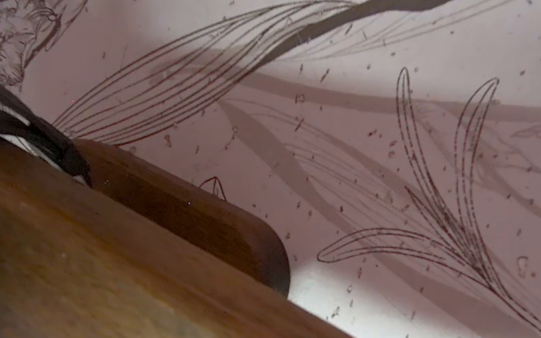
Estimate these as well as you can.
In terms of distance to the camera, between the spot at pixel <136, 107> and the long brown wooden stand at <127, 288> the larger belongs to the spot at pixel <136, 107>.
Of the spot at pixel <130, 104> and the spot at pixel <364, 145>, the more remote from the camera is the spot at pixel <130, 104>.
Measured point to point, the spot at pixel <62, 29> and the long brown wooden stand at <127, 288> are 19 cm apart.
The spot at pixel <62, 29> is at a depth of 25 cm.
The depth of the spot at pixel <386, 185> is 16 cm.
